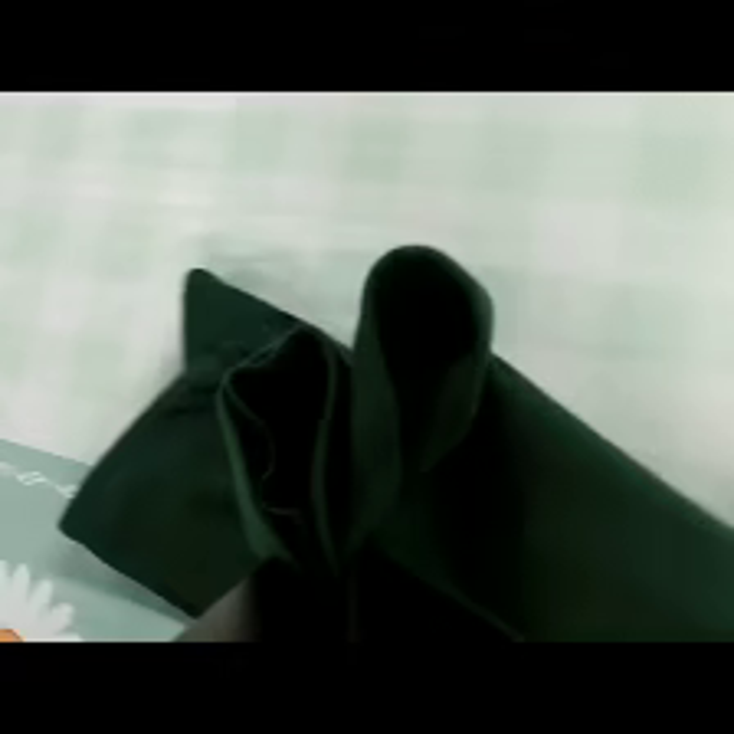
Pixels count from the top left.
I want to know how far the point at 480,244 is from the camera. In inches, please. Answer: approx. 14.9 in
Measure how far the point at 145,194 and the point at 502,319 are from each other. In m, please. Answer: approx. 0.229 m
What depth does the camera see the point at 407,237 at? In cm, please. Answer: approx. 39.4 cm
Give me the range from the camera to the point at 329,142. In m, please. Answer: approx. 0.419 m
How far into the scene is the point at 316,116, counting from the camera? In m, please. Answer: approx. 0.424 m
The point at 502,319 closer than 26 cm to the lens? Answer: no
